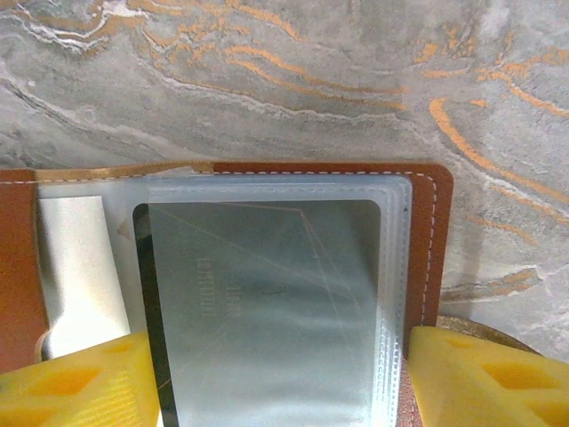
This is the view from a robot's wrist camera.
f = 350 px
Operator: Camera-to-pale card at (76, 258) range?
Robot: Approximately 10 centimeters.
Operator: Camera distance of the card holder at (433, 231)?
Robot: Approximately 9 centimeters.
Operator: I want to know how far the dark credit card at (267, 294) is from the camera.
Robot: Approximately 9 centimeters.
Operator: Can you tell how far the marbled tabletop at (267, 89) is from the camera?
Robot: Approximately 8 centimeters.
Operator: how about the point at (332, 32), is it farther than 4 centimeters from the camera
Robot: Yes.
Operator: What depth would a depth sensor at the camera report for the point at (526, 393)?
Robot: Approximately 6 centimeters.
